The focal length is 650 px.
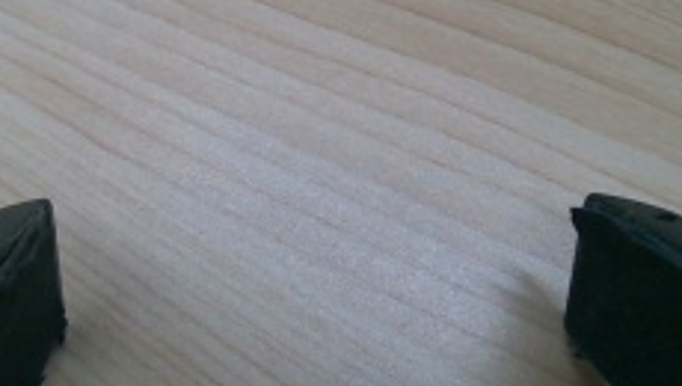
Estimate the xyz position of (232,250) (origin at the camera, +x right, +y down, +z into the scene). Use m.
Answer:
(-0.019, 0.010, 0.108)

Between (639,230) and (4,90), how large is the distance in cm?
10.9

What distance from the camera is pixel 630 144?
12.6 cm

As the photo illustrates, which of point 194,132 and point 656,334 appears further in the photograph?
point 194,132

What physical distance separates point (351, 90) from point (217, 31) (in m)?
0.030

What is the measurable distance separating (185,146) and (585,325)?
72 mm

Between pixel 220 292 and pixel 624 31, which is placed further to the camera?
pixel 624 31

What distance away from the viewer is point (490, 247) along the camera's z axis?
0.373ft

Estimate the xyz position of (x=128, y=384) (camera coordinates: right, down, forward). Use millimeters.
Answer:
(-33, 29, 96)

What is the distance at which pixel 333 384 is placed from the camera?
100mm

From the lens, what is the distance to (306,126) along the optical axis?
0.121 meters

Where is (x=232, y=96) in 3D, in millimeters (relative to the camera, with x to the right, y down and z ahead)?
(-21, -19, 122)

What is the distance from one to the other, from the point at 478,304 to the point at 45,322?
6.7cm

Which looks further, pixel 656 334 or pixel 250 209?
pixel 250 209

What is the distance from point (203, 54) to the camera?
127 mm

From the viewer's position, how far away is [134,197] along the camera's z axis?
0.363 feet

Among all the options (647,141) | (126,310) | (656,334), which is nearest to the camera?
(656,334)

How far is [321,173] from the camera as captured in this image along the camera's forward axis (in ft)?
0.383

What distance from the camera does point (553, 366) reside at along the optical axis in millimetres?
106

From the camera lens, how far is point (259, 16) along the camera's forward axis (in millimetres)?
133

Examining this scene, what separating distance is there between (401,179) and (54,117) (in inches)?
2.58

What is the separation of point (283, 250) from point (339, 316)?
0.014 m

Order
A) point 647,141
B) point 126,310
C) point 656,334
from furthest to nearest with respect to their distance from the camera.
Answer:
point 647,141 > point 126,310 > point 656,334
